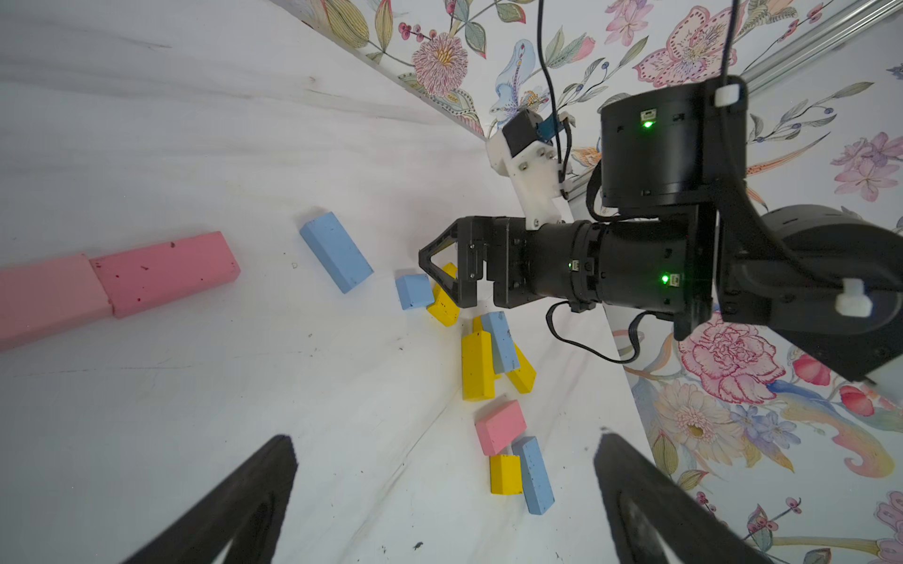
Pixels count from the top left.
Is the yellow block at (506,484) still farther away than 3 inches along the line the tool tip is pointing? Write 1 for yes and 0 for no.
1

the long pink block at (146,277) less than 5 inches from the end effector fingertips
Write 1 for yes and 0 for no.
0

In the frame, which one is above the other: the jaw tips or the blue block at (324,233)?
the blue block at (324,233)

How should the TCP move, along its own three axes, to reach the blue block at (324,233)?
left by 3.9 inches, then up by 0.0 inches, then forward by 7.1 inches

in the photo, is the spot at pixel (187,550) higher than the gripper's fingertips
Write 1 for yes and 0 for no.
0

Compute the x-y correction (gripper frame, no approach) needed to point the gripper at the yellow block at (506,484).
right by 2.1 inches, then down by 8.0 inches

